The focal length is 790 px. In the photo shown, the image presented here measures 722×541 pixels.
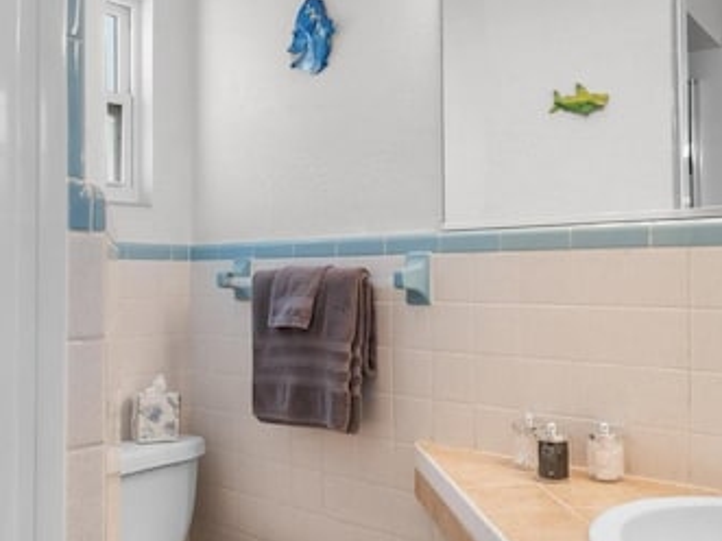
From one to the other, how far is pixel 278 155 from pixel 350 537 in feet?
3.48

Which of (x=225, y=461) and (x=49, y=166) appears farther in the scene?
(x=225, y=461)

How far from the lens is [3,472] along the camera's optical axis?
2.11ft

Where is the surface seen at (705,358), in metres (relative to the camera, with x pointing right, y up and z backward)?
(0.62, -0.16, -1.43)

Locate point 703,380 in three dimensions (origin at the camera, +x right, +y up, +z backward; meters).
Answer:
(0.62, -0.20, -1.43)

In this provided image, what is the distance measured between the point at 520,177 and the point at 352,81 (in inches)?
23.3

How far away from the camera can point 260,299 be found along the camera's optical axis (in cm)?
208

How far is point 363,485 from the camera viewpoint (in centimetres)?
197

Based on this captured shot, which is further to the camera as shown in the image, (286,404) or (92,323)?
(286,404)

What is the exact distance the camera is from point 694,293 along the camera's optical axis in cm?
145

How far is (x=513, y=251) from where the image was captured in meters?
1.71

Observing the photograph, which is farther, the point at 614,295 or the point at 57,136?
the point at 614,295

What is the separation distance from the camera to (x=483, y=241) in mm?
1769

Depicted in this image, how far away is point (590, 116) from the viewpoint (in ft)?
5.32

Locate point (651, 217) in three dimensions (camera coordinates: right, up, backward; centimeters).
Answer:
(55, 10, -151)

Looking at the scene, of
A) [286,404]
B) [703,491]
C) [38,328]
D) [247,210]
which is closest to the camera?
[38,328]

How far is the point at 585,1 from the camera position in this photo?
1636 millimetres

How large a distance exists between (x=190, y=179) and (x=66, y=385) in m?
1.89

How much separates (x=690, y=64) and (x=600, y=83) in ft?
0.58

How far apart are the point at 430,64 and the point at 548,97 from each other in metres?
0.34

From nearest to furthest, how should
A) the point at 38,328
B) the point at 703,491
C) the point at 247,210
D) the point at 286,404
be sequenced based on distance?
the point at 38,328, the point at 703,491, the point at 286,404, the point at 247,210

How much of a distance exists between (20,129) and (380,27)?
147cm

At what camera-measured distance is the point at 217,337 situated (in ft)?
7.68
